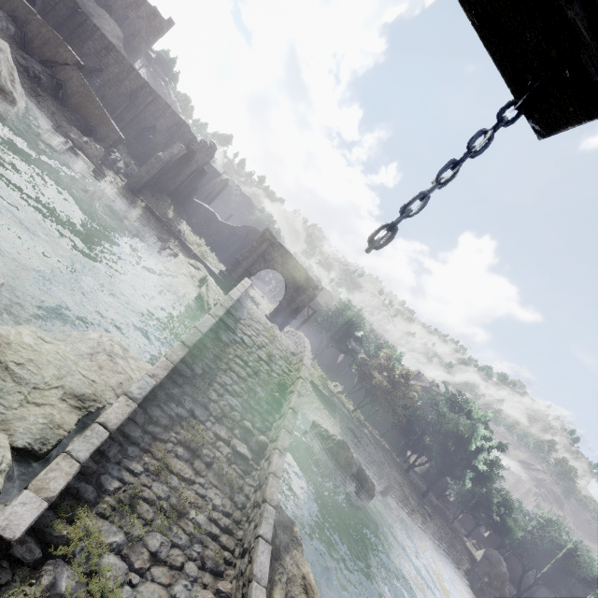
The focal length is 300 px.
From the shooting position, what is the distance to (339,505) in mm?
17828

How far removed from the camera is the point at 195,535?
18.2 feet

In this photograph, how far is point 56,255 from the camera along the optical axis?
1245 centimetres

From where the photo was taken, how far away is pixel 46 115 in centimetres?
2130

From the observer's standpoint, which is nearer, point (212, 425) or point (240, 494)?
point (240, 494)

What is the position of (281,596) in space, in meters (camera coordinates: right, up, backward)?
(-0.36, -6.22, -6.25)

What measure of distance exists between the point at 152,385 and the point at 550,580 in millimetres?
56648

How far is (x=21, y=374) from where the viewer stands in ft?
16.8

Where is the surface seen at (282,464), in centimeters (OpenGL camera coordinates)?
(-42, -422, -761)

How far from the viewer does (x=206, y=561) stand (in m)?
5.40

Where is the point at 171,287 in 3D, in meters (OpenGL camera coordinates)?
(-7.68, 0.70, -18.02)

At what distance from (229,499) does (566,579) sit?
2131 inches

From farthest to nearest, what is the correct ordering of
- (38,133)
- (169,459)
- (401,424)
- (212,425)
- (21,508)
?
1. (401,424)
2. (38,133)
3. (212,425)
4. (169,459)
5. (21,508)

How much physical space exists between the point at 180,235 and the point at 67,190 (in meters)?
9.13

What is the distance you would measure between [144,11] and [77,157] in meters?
59.3

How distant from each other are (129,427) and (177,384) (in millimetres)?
1651

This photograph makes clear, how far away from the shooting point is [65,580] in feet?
12.0

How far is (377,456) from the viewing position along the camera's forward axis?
3069 cm

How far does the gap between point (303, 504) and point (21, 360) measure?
12.8 m

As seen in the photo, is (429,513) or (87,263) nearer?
(87,263)

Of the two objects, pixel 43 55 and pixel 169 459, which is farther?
pixel 43 55

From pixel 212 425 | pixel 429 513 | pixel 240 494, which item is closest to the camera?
pixel 240 494

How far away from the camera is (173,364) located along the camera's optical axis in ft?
23.1
